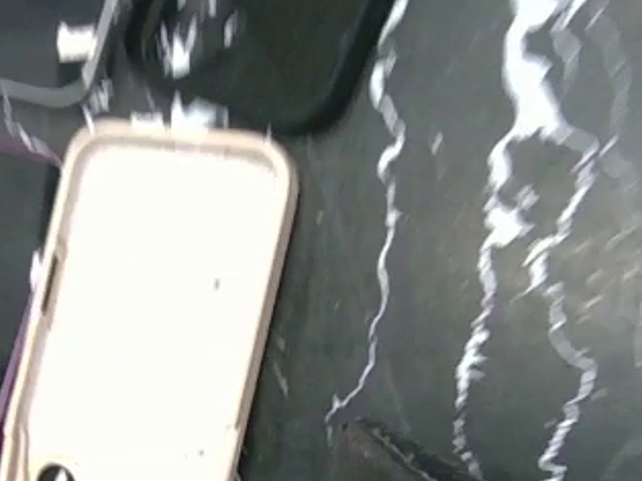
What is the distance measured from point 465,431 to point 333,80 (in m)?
0.102

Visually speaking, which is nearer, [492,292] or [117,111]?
[492,292]

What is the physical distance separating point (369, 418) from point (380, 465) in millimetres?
122

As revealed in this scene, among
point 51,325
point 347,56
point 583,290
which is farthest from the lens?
point 51,325

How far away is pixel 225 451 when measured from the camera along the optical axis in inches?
9.94

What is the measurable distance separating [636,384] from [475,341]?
3.8 cm

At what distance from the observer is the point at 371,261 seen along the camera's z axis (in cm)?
25.4

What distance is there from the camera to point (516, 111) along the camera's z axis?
249mm

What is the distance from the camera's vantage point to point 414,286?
250 millimetres

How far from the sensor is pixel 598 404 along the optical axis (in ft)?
0.763

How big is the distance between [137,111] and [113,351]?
0.255ft

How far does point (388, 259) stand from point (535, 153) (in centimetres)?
4.5

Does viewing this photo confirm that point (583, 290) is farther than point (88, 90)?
No

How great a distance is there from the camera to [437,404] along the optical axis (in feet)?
0.798

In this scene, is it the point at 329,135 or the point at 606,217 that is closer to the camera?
the point at 606,217

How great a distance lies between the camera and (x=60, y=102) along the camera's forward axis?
11.34 inches

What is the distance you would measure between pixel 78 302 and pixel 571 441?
150 mm

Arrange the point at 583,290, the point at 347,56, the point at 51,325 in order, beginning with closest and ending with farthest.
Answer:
1. the point at 583,290
2. the point at 347,56
3. the point at 51,325

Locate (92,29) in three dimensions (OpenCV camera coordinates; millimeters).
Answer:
(-73, -68, 282)

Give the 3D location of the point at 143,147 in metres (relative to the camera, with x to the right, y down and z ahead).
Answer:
(-0.057, -0.030, 0.280)

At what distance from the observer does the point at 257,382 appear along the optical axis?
0.847 ft

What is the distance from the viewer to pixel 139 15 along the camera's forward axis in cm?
28.5

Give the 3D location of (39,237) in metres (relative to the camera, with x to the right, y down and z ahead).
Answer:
(-0.094, -0.002, 0.288)
